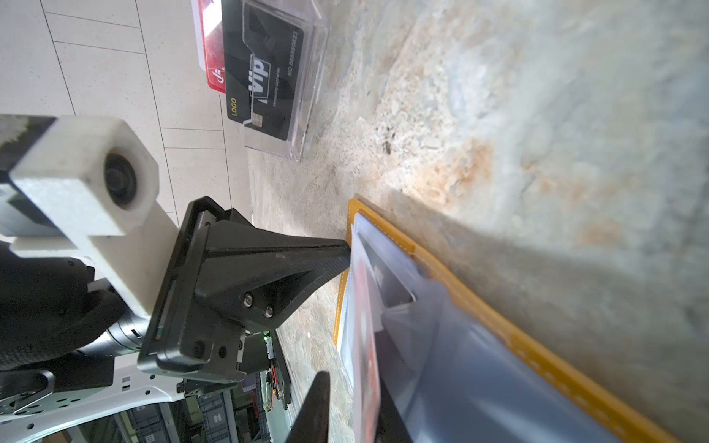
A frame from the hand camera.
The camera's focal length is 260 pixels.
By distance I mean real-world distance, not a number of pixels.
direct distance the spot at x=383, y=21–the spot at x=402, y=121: 4.2 cm
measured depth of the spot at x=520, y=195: 6.9 cm
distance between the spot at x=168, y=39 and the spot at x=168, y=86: 7.8 cm
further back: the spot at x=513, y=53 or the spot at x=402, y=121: The spot at x=402, y=121
